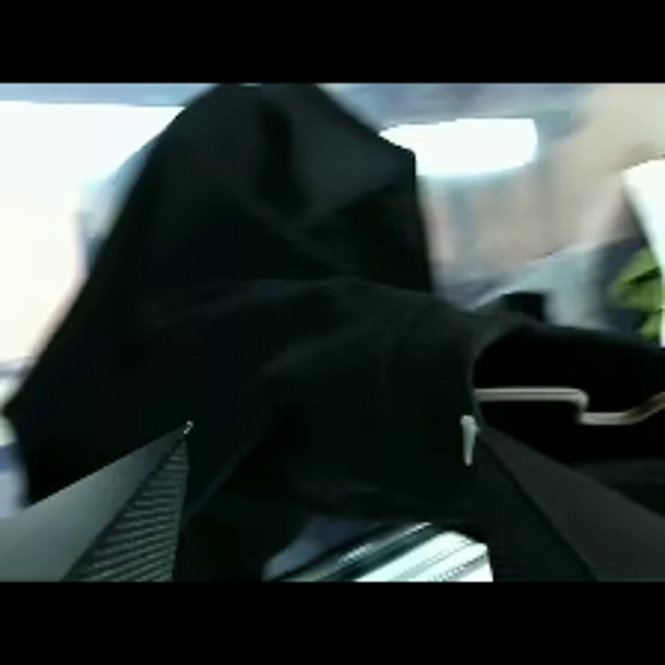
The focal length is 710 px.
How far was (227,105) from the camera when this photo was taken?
0.493 meters

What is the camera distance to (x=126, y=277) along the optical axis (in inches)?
16.92

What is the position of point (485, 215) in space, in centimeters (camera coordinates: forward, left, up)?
(72.5, -17.8, 13.1)

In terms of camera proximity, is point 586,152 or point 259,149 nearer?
point 259,149

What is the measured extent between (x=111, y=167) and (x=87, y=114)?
0.038 meters

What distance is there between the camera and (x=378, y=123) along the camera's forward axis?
2.098ft

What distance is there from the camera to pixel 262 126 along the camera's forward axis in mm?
509

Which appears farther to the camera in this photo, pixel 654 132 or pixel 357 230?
pixel 654 132

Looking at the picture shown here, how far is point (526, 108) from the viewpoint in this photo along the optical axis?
79.1cm

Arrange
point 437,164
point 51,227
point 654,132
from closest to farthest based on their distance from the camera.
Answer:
1. point 51,227
2. point 437,164
3. point 654,132

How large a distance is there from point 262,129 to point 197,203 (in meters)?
0.088

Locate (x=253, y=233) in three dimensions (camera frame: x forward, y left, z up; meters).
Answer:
(0.483, 0.038, 0.075)

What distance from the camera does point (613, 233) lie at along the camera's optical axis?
0.880m

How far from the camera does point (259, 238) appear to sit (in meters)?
0.485

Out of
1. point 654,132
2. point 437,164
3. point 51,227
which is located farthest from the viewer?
point 654,132

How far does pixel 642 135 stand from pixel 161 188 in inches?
29.88

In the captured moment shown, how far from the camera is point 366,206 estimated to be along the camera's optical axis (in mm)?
563

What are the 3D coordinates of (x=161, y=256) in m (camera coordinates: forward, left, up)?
(0.442, 0.092, 0.054)

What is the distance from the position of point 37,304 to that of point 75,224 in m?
0.059

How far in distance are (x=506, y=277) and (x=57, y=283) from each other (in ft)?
1.521

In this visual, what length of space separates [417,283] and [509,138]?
0.906 feet

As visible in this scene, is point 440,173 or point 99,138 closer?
point 99,138

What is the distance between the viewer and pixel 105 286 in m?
0.423
